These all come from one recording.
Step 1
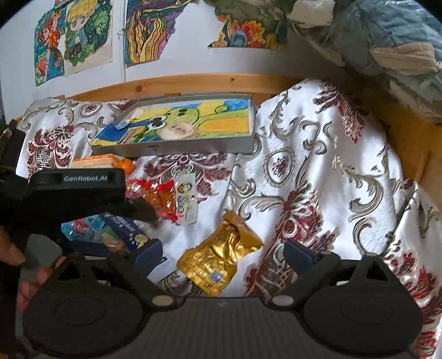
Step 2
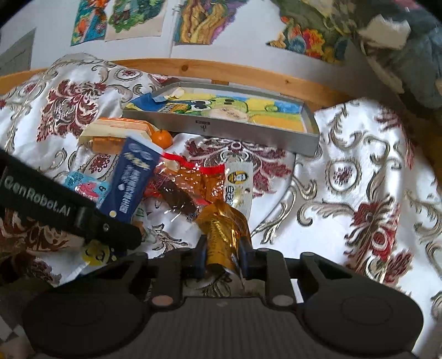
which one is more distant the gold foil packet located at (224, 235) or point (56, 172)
point (56, 172)

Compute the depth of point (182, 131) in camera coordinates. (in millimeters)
327 mm

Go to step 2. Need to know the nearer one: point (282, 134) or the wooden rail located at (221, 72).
point (282, 134)

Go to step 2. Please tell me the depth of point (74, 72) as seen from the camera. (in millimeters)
324 mm

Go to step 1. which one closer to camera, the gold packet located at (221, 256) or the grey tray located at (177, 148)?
the gold packet

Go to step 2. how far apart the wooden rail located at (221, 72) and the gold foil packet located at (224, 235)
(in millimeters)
499 mm

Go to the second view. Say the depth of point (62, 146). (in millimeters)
263 mm

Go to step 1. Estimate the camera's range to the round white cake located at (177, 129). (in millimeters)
401 mm

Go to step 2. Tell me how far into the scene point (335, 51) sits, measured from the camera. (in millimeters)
432 mm

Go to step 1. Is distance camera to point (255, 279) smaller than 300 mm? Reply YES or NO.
YES

